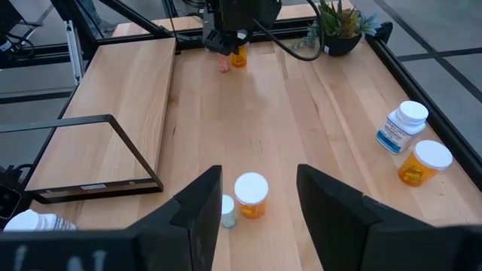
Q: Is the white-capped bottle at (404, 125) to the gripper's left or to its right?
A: right
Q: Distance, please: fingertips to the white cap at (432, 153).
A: 34.6 cm
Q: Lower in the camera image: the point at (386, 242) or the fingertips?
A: the point at (386, 242)
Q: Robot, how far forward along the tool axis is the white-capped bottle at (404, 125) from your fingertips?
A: 26.0 cm
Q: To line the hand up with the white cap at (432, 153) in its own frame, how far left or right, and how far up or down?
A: 25.9 cm right; 8.9 cm down
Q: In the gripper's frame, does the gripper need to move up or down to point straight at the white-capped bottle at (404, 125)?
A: down
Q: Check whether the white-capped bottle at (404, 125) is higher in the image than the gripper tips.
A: yes
